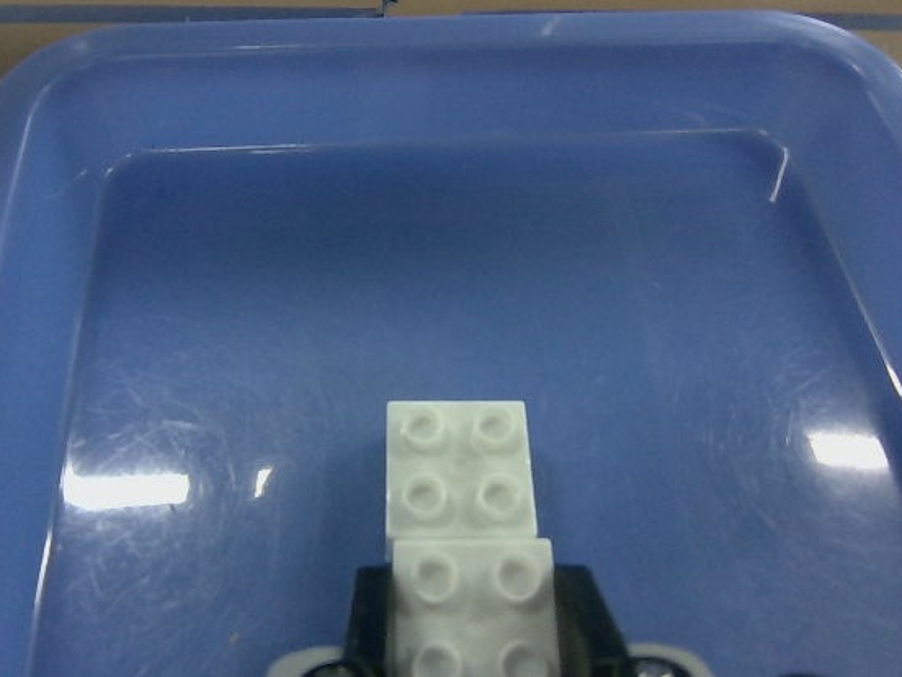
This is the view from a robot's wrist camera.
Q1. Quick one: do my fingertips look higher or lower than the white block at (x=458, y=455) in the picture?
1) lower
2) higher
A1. 1) lower

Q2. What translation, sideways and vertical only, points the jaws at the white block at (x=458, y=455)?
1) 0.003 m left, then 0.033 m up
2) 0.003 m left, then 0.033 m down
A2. 1) 0.003 m left, then 0.033 m up

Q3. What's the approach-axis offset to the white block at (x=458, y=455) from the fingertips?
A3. 0.009 m

